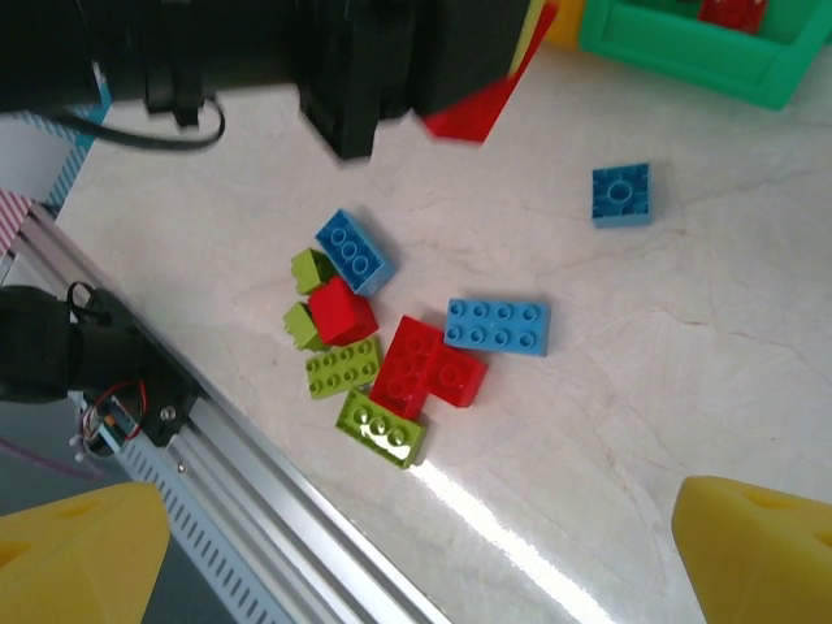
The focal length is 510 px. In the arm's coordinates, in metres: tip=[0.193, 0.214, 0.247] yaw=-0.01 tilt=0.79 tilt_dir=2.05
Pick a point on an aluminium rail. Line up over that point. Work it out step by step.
Aluminium rail: pixel (260, 468)
Where the gripper would land: (588, 449)
Error right in the image ≈ -0.257 m
Error up in the image ≈ -0.018 m
Image right, in the arm's axes = (cos(yaw), sin(yaw)) = (cos(-0.01), sin(-0.01)) = (1.000, -0.010)
Image up, in the arm's axes = (-sin(yaw), cos(yaw)) = (0.010, 1.000)
Move = error right * image right + error up * image up = -0.257 * (1.000, -0.010) + (-0.018) * (0.010, 1.000) = (-0.257, -0.015) m
Goal = tip + move = (0.193, 0.214) + (-0.257, -0.015) = (-0.064, 0.199) m
Distance to move = sqrt((-0.257)^2 + (-0.015)^2) = 0.257 m
Already lined up (within 0.02 m)? 0.257 >= 0.02, so no
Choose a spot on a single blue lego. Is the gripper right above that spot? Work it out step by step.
Single blue lego: pixel (623, 194)
Where the gripper would land: (588, 449)
Error right in the image ≈ 0.036 m
Error up in the image ≈ 0.144 m
Image right, in the arm's axes = (cos(yaw), sin(yaw)) = (cos(-0.01), sin(-0.01)) = (1.000, -0.010)
Image up, in the arm's axes = (-sin(yaw), cos(yaw)) = (0.010, 1.000)
Move = error right * image right + error up * image up = 0.036 * (1.000, -0.010) + 0.144 * (0.010, 1.000) = (0.037, 0.144) m
Goal = tip + move = (0.193, 0.214) + (0.037, 0.144) = (0.230, 0.358) m
Distance to move = sqrt(0.037^2 + 0.144^2) = 0.149 m
Lined up (within 0.02 m)? 0.149 >= 0.02, so no
